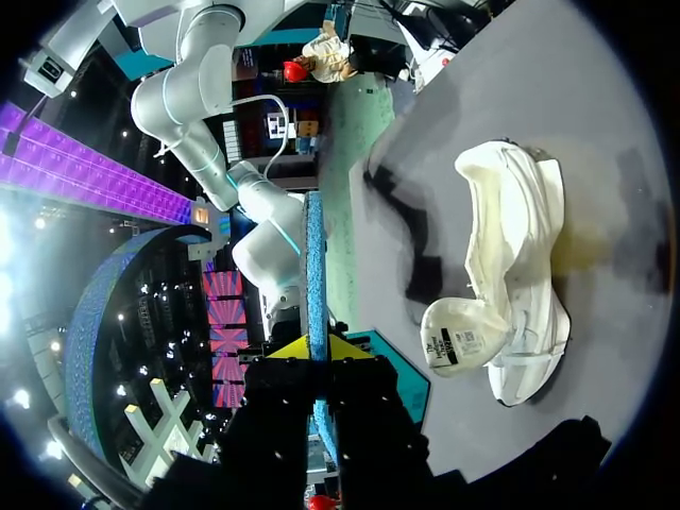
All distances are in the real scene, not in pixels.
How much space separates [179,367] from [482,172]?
24.108 feet

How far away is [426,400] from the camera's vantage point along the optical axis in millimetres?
401

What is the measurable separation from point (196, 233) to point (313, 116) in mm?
4532

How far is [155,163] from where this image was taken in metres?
4.459

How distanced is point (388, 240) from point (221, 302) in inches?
270.05

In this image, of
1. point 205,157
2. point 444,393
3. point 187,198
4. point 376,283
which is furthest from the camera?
point 187,198

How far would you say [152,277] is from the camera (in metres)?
4.467

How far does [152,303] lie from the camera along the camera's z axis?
14.373 ft

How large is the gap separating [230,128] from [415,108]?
6.732 m

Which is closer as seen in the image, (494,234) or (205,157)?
(494,234)

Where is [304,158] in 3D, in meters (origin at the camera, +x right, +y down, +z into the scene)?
(-0.743, -2.687, 5.923)

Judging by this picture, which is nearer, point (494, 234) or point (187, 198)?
point (494, 234)

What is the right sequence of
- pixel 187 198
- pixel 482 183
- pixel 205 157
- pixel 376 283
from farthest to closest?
pixel 187 198
pixel 376 283
pixel 205 157
pixel 482 183

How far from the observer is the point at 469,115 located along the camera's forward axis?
0.242 metres

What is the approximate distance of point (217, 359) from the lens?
6092 millimetres

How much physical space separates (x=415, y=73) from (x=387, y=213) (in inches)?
60.08

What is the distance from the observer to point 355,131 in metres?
2.847

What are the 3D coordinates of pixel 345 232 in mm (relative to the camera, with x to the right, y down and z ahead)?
(262, -385, 3919)

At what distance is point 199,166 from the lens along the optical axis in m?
0.443

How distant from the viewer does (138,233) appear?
155.51 inches

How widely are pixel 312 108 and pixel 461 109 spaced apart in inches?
222.93

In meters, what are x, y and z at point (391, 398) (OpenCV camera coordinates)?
(0.022, 0.051, 0.066)

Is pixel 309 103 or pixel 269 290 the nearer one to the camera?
pixel 269 290
